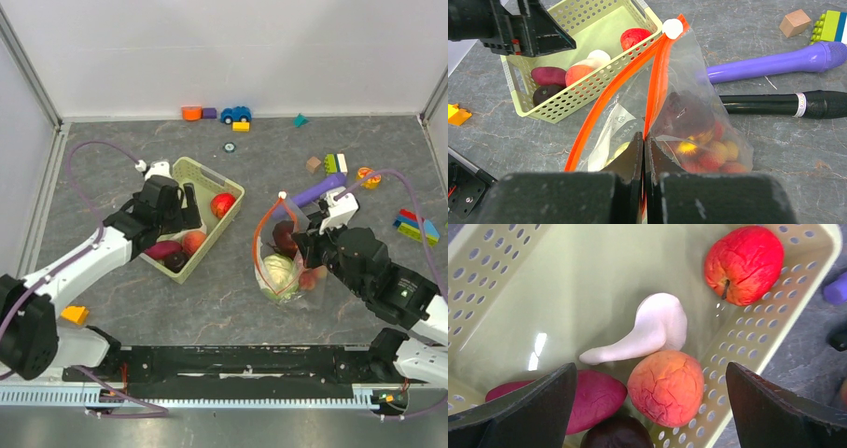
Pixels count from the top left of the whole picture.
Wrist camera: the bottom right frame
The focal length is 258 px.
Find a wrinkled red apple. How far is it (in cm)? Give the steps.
Position in the image: (743, 265)
Opposite edges: (719, 239), (771, 287)
Size in the image = √((771 - 719)² + (287 - 239)²) = 71 px
Actual size ≈ 6.0 cm
Depth = focal length · actual size / size in the image = 258 · 6.0 / 71 = 21.8 cm
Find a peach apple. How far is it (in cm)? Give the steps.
Position in the image: (666, 387)
Opposite edges: (632, 369), (701, 403)
Size in the image = √((701 - 632)² + (403 - 369)²) = 77 px
Actual size ≈ 6.1 cm
Depth = focal length · actual size / size in the image = 258 · 6.1 / 77 = 20.4 cm
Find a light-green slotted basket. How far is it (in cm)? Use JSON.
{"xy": [488, 259], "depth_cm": 17.4}
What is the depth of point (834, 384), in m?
0.310
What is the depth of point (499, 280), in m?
0.205
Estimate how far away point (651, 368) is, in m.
0.203
